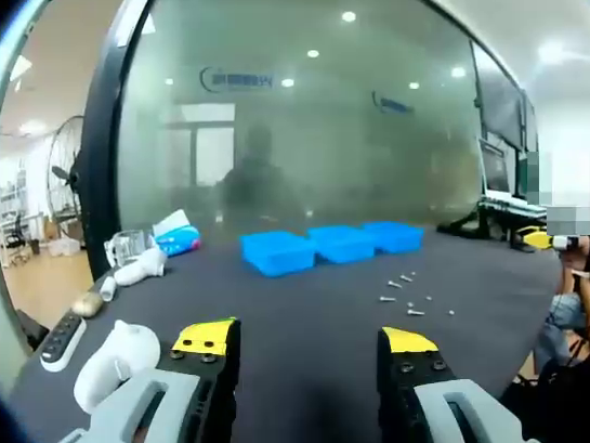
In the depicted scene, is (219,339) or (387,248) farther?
(387,248)

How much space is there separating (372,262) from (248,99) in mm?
617

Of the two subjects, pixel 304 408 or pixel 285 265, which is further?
pixel 285 265

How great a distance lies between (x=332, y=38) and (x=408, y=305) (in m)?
0.952

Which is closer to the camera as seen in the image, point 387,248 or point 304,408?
point 304,408

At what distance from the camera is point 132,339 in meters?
0.175

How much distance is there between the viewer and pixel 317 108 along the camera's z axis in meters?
0.730

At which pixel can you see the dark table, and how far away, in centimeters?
(304, 411), 15.1 centimeters

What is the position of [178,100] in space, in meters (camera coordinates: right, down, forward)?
(-0.381, -0.391, 0.596)

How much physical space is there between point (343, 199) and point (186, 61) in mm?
757

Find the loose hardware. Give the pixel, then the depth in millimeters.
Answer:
[409, 303], 319 millimeters

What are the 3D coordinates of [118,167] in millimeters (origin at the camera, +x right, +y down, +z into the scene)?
(-577, -181, 569)

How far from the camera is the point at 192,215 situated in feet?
2.191

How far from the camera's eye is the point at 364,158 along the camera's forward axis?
80.8 centimetres

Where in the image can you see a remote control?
(63, 338)

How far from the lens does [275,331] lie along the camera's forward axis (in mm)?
284

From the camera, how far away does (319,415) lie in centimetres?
14.5

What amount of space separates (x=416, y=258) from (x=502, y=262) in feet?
0.836

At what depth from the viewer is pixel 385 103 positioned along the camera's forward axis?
31.63 inches

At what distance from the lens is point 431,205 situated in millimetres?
943
